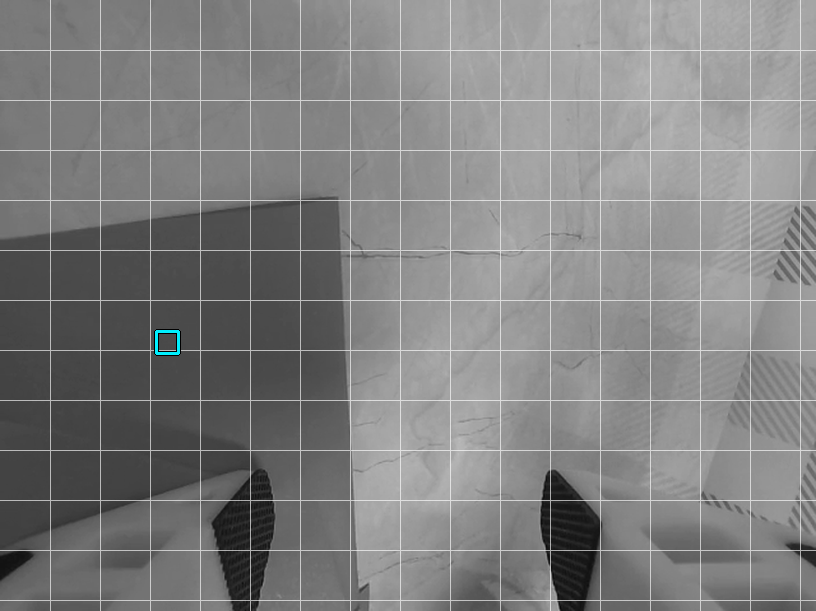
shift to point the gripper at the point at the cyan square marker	0.036m to the left, then 0.035m up
